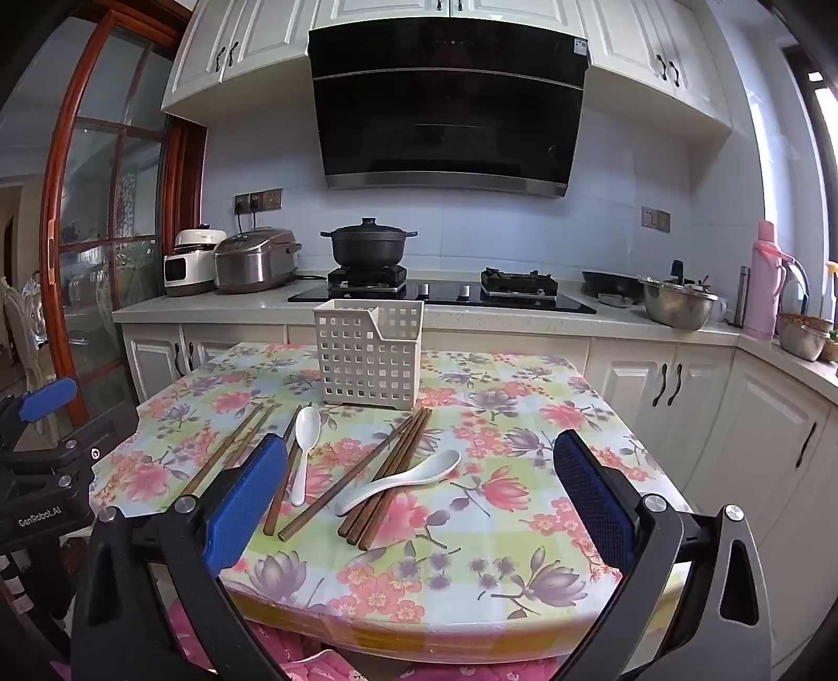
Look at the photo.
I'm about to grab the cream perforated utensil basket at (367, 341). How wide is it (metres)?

~0.15 metres

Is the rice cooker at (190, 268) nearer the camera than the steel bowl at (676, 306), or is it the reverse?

The steel bowl

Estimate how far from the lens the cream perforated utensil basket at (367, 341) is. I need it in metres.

~0.44 metres

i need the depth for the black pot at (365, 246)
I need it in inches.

~35 inches

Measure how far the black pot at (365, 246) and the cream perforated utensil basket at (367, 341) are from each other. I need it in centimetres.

~53 centimetres

